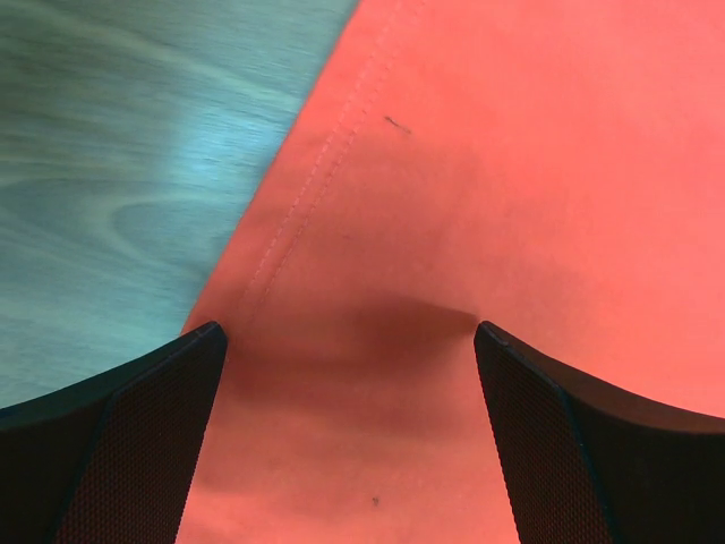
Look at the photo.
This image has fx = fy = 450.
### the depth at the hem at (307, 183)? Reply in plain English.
The hem at (307, 183) sits 0.148m from the camera.

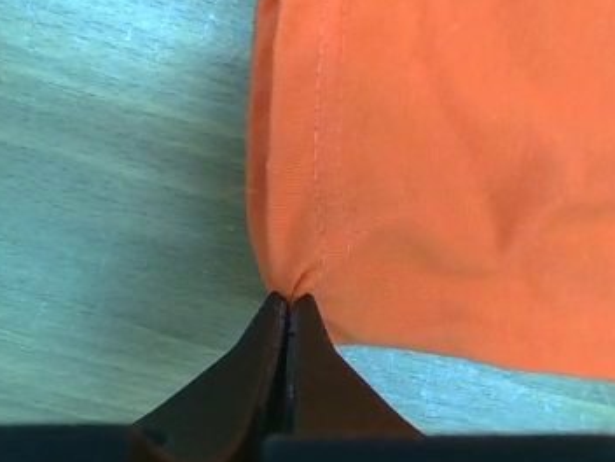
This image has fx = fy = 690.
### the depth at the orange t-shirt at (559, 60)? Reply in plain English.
The orange t-shirt at (559, 60) sits 0.172m from the camera.

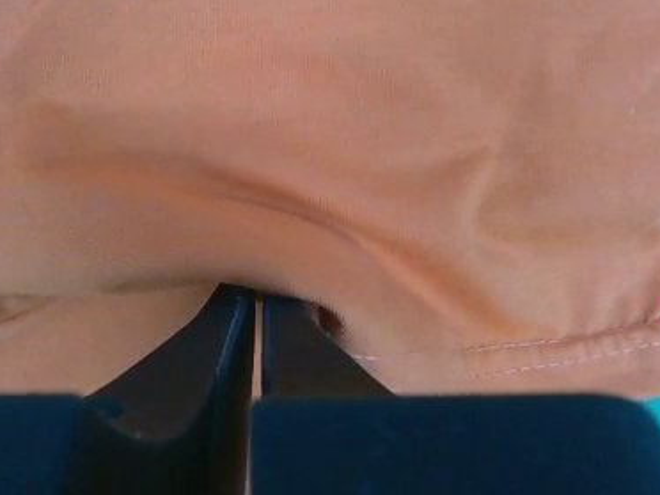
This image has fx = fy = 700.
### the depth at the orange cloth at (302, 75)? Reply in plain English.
The orange cloth at (302, 75) sits 0.137m from the camera.

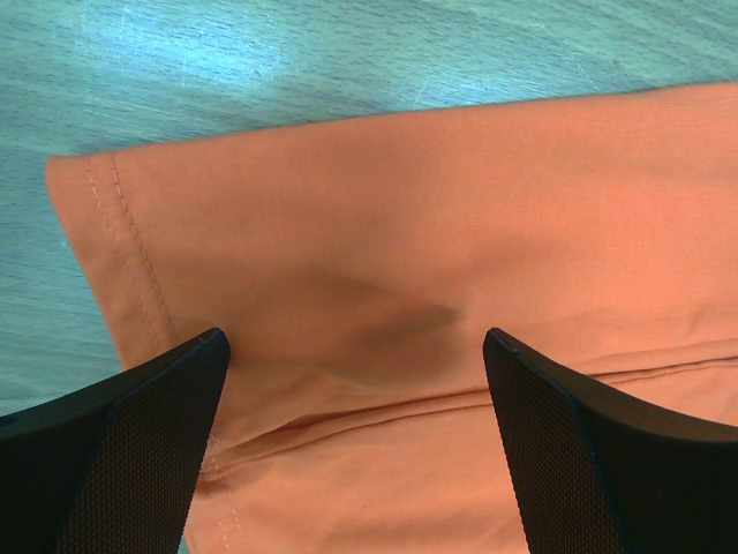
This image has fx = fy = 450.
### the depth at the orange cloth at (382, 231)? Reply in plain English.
The orange cloth at (382, 231) sits 0.154m from the camera.

